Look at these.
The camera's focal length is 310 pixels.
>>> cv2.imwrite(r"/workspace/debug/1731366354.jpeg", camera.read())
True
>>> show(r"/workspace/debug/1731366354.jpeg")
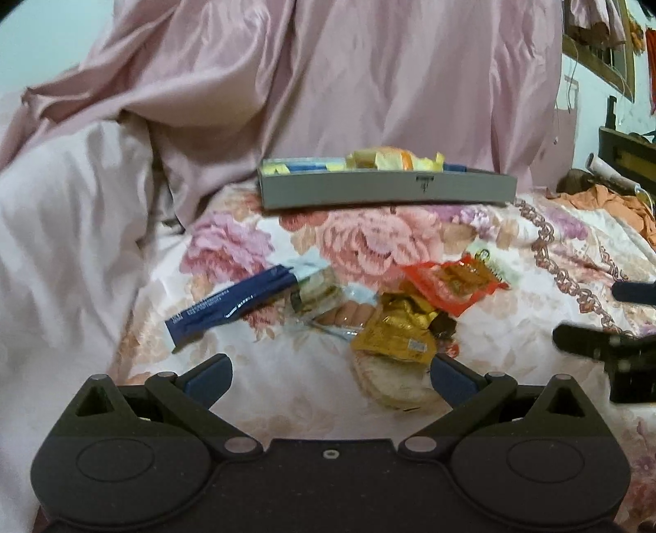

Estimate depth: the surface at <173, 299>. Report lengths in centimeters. ~29.6 centimeters
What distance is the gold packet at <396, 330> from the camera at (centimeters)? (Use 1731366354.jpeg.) ~22.8 centimeters
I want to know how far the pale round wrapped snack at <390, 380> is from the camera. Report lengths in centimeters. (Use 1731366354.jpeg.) ~20.1 centimeters
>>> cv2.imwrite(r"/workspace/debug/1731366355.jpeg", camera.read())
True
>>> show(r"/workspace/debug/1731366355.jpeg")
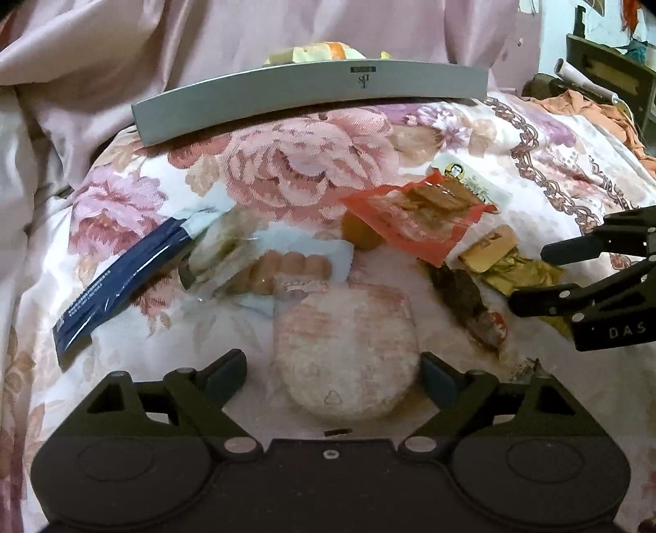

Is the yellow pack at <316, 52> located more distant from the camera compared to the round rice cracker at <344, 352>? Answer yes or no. yes
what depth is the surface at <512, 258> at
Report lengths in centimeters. ~20.4 centimeters
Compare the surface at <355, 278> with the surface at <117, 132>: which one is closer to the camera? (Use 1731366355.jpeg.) the surface at <355, 278>
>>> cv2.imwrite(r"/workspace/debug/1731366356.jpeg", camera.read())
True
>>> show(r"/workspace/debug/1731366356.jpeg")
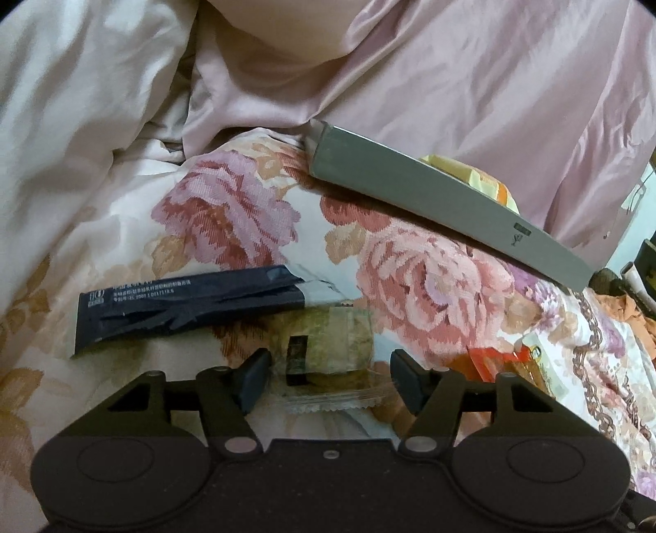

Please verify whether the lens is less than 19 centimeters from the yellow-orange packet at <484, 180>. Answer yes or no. no
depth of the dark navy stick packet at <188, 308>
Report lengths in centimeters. ~14.9 centimeters
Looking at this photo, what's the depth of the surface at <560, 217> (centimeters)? ~58.6 centimeters
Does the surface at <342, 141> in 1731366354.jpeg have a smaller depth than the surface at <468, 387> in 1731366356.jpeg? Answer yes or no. no
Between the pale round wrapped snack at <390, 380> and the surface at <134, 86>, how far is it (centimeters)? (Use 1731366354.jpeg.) ~54.6 centimeters
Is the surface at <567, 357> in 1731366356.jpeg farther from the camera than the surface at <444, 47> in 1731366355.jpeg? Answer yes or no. no
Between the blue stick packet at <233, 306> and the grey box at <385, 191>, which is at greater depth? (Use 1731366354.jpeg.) the grey box
